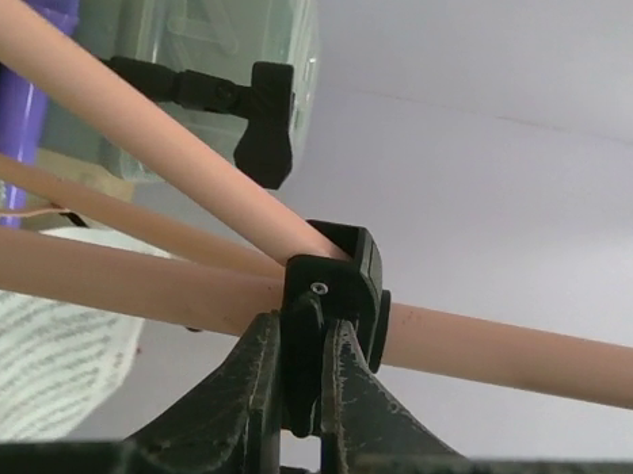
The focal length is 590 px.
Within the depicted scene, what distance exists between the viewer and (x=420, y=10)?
2.296ft

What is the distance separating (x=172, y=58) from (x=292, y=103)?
110 mm

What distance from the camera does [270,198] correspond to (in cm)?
15.0

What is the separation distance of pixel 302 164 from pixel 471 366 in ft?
2.411

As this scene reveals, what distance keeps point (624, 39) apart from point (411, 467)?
76.9 cm

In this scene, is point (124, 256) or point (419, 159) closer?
point (124, 256)

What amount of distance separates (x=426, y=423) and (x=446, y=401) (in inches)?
1.66

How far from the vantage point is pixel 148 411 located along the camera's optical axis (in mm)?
808

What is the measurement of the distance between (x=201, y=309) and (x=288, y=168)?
208 millimetres

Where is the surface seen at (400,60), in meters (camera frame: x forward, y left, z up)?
(0.816, -0.119, 0.249)

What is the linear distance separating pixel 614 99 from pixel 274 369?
2.764 ft

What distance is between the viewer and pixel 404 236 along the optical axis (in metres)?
0.875

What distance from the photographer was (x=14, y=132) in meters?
0.408

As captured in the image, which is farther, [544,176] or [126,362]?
[544,176]

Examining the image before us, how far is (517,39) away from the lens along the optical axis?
0.717 m

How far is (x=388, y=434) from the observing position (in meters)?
0.077

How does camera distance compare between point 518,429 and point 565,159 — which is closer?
point 518,429

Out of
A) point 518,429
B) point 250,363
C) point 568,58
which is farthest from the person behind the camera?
point 518,429

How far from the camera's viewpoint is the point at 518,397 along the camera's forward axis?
0.835m

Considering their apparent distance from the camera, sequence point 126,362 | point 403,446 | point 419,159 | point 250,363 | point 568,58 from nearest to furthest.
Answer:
point 403,446 → point 250,363 → point 126,362 → point 568,58 → point 419,159

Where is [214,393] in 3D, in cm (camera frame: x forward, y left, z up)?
(9.1, 1.6, -2.4)

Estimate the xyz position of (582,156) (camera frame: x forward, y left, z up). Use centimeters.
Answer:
(91.1, -42.3, 12.8)

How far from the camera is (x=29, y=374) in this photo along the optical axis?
54.3cm
